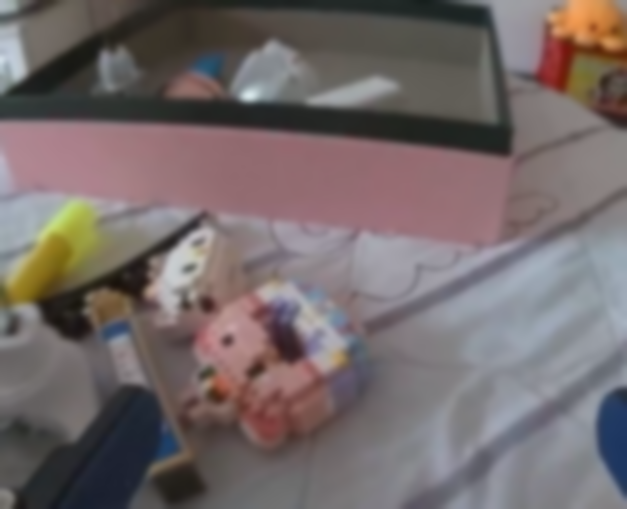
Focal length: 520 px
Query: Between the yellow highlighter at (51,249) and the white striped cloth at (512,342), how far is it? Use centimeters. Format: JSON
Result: {"result_cm": 19.1}
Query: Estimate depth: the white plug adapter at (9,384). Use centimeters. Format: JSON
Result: {"result_cm": 12.2}
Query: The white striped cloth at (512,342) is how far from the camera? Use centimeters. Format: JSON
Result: {"result_cm": 17.9}
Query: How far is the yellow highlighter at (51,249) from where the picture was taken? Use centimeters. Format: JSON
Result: {"result_cm": 20.7}
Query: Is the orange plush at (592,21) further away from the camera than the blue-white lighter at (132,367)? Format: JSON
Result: {"result": true}
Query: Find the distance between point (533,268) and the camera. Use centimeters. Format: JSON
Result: {"result_cm": 20.9}
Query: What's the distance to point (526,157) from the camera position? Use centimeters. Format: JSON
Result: {"result_cm": 28.2}
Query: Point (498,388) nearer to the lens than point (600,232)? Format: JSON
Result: {"result": true}
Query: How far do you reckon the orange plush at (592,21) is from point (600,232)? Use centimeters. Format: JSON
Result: {"result_cm": 99.3}
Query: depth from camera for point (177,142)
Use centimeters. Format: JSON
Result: {"result_cm": 23.2}
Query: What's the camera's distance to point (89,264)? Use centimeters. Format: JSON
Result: {"result_cm": 22.3}
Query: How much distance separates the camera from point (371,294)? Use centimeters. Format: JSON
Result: {"result_cm": 20.3}
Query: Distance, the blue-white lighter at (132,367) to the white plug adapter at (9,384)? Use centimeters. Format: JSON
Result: {"result_cm": 4.4}
